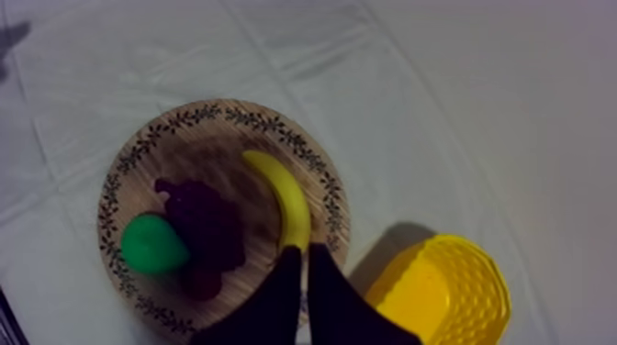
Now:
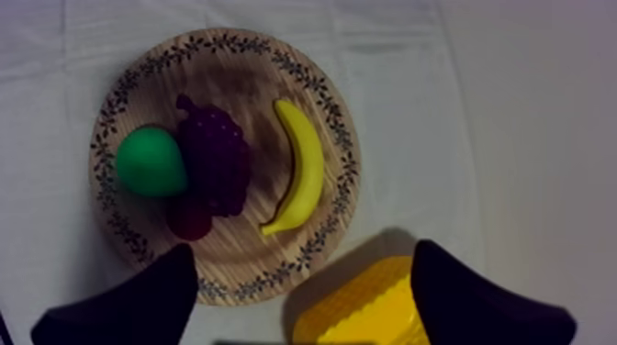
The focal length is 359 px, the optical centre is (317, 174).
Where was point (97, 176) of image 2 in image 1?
[114, 271]
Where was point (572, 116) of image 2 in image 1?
[525, 52]
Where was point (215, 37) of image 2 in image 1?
[170, 119]
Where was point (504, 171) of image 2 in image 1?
[486, 130]
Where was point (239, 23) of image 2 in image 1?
[186, 98]
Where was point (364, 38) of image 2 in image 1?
[304, 63]
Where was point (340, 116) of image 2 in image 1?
[305, 143]
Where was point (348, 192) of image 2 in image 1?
[337, 208]
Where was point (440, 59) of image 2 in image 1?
[384, 51]
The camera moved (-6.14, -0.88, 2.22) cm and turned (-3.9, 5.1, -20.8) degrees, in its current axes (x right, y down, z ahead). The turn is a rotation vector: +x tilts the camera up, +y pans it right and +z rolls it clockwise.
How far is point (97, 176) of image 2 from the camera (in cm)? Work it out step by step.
Match in image 1: (114, 271)
Lens distortion: too large to triangulate
Depth: about 30.9 cm
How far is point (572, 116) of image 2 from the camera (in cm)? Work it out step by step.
Match in image 1: (525, 52)
Lens distortion: too large to triangulate
Depth: about 39.3 cm
